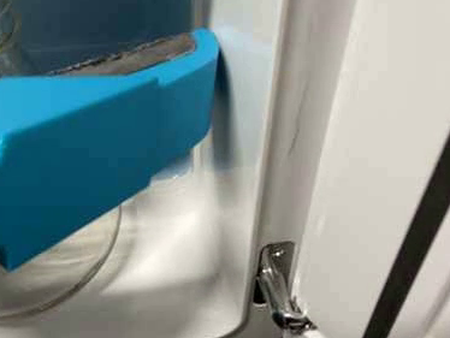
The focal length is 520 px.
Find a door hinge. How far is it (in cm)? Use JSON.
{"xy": [274, 266], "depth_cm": 17.6}
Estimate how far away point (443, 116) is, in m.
0.101
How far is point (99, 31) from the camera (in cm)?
33.6
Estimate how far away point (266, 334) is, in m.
0.210
